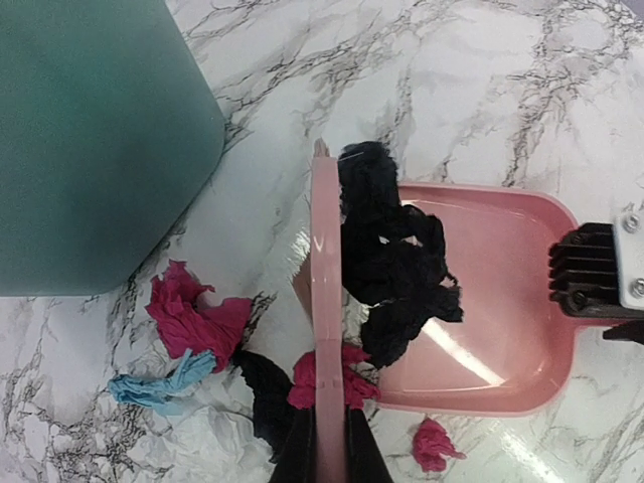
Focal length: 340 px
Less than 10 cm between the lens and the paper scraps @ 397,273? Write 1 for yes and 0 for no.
0
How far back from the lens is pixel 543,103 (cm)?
The depth is 22.9 cm.
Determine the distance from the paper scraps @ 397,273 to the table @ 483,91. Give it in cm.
That's roughly 17.5 cm.
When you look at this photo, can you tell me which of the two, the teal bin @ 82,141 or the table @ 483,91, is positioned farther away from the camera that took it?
The table.
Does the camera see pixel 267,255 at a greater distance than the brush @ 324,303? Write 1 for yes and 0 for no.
1
